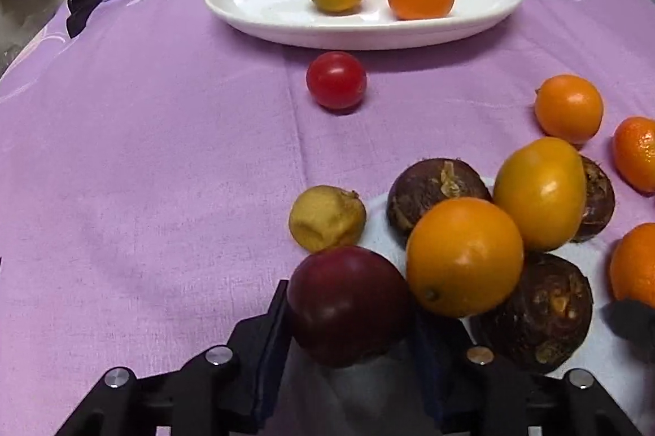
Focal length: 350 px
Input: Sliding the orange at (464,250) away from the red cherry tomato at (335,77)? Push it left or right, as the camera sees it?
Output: right
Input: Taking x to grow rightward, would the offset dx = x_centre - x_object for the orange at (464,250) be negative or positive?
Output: negative
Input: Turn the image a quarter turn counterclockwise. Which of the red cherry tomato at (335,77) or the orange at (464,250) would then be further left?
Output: the red cherry tomato
